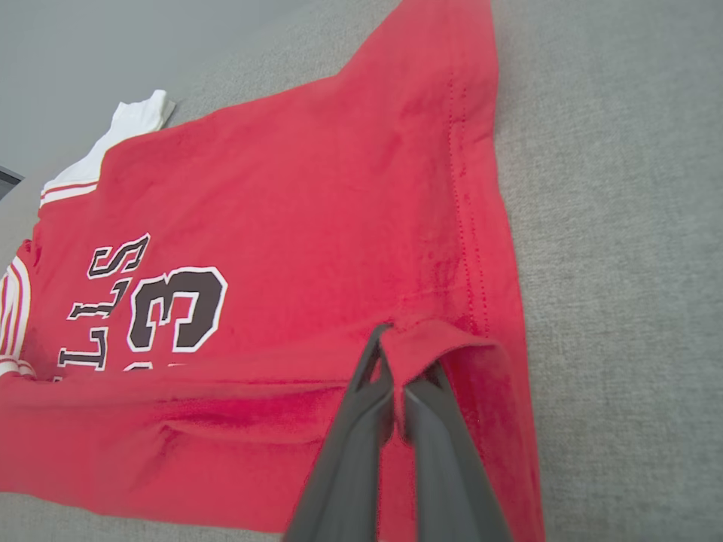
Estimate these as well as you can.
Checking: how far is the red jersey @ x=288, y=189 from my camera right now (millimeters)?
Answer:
It's roughly 181 mm from the lens.
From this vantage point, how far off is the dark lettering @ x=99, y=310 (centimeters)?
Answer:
Around 22.9 cm.
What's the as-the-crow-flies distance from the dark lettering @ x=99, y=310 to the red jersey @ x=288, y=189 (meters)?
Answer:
Straight line: 0.144 m.
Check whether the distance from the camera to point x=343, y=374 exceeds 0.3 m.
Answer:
No.
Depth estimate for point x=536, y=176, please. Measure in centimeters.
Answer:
Roughly 12.9 cm.
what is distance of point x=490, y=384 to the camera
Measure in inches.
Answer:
Estimated at 4.1 in.
